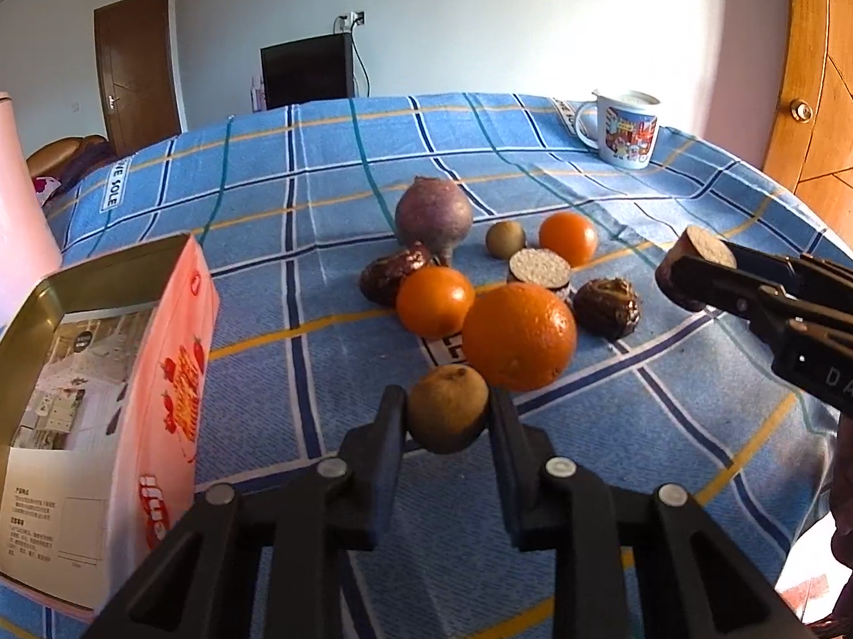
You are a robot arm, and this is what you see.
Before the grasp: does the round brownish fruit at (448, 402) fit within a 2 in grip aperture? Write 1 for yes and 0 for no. 1
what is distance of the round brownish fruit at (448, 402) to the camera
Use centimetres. 10.5 cm.
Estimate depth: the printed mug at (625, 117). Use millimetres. 384 mm.
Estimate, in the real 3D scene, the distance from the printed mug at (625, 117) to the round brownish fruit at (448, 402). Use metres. 0.439 m.
